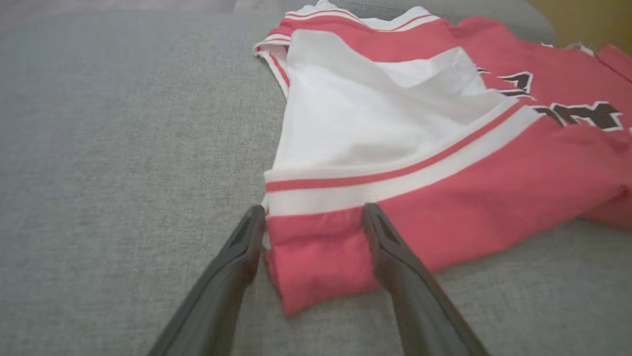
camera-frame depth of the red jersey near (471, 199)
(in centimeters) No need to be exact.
~11 centimeters
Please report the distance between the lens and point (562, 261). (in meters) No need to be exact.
~0.11 meters
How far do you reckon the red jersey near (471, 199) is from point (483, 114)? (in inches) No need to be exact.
~2 inches
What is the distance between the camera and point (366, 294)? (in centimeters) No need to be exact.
~9 centimeters
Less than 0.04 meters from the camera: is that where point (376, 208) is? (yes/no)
no
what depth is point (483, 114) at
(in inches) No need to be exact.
~5 inches
